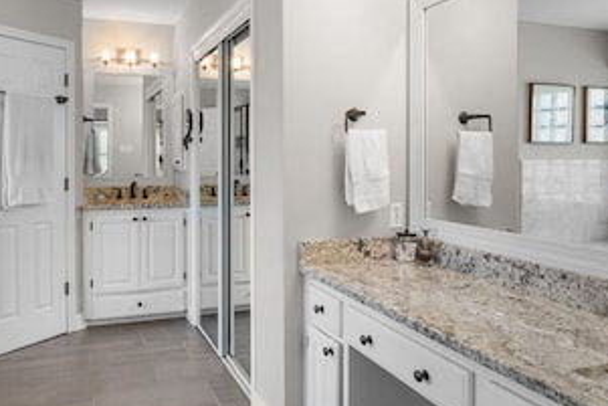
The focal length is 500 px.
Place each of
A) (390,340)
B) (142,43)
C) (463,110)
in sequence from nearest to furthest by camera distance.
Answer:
(390,340) < (463,110) < (142,43)

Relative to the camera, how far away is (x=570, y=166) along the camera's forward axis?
1811 millimetres

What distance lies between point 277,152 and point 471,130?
792 mm

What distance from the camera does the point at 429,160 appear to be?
234 cm

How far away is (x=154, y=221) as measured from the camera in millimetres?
3814

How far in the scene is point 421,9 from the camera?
2.27 m

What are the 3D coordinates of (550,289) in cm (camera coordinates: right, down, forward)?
(79, 27, 188)

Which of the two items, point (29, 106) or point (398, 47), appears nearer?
point (398, 47)

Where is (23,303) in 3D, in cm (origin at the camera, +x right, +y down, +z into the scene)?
(-191, 68, 320)

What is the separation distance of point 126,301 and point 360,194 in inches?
93.1

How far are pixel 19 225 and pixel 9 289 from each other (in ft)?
1.40

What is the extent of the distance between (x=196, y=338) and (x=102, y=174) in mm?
1594

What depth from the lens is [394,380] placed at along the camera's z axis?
2.09 m

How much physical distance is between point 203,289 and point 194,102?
1.44 metres

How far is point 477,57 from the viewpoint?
6.91ft

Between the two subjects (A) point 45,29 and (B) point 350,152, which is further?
(A) point 45,29

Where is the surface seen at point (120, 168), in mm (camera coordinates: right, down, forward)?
(-1616, -301, 4138)

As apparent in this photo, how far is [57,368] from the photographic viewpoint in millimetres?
2961

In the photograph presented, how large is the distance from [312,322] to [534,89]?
1.22m

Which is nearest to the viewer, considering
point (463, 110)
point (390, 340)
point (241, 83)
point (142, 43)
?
point (390, 340)

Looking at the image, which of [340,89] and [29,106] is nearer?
[340,89]

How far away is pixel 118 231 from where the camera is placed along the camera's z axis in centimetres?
369

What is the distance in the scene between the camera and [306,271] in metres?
2.20
